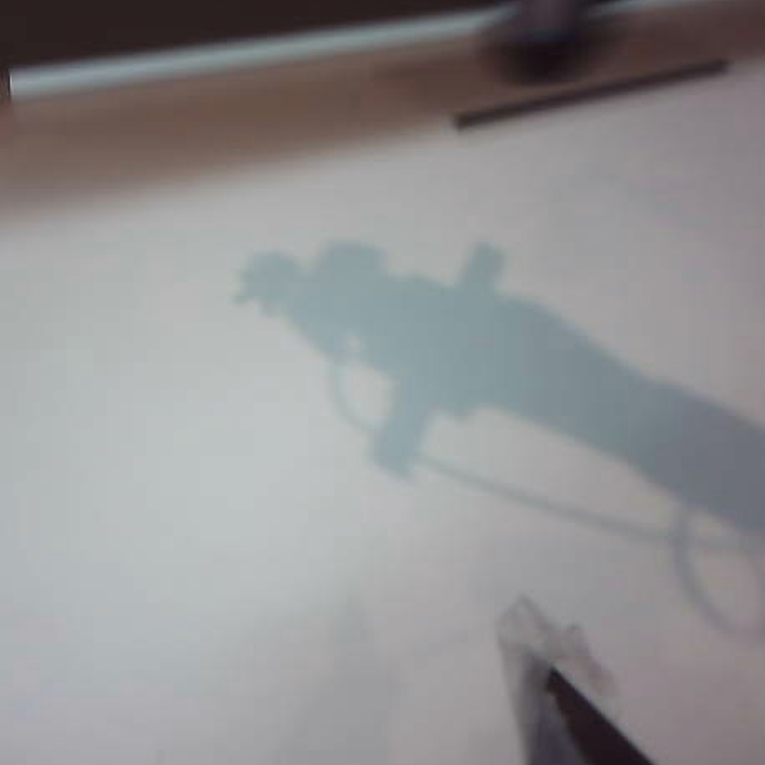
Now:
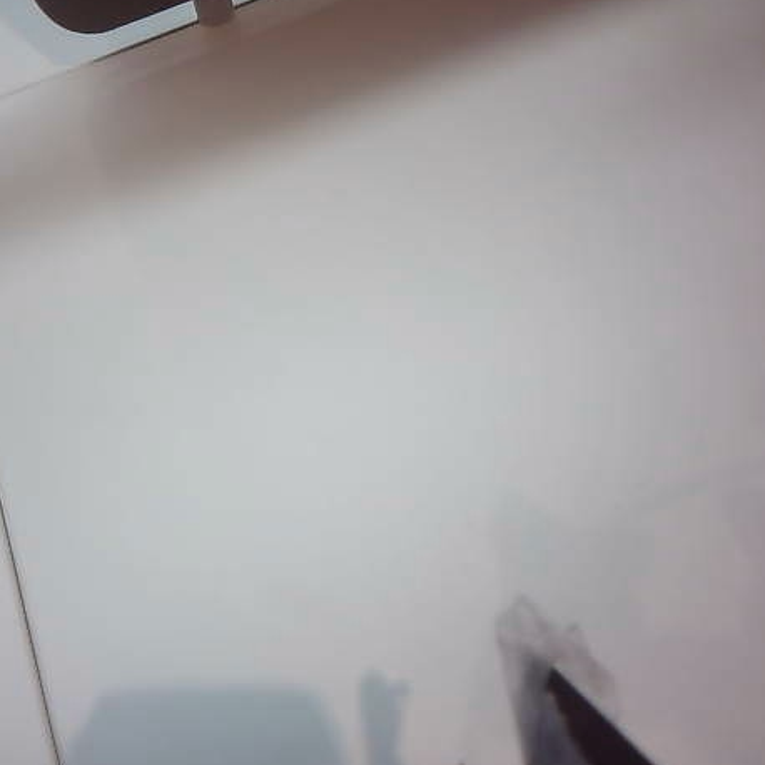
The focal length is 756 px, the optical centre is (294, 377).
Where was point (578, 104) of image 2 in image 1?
[301, 218]
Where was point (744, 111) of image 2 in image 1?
[419, 239]
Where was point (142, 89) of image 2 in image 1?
out of view
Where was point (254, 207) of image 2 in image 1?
[18, 262]
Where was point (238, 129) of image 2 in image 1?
[8, 196]
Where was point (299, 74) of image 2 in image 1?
[71, 161]
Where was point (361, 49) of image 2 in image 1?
[128, 150]
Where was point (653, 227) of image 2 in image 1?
[351, 312]
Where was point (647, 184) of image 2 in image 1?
[348, 281]
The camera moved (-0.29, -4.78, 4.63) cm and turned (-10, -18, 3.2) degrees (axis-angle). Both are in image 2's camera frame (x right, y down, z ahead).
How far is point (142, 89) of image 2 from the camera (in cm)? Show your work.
In image 1: out of view, so can't triangulate
Depth ≈ 45.7 cm
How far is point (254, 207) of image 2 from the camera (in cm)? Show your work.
In image 1: (18, 262)
Lens distortion: small
Without the rotation = (18, 262) rotated by (10, 18, -3.2) degrees = (252, 142)
Disparity in y = 142 - 207 = -65 px
Pixels from centre = 142 - 377 = -235 px
Depth = (focal length × move down - pixels from centre × move ahead) / disparity = (756 × (-4.78) - (-235) × 4.63) / (-65) = (-3613.68 - (-1088.05)) / (-65) = -2525.63 / (-65) = 38.9 cm
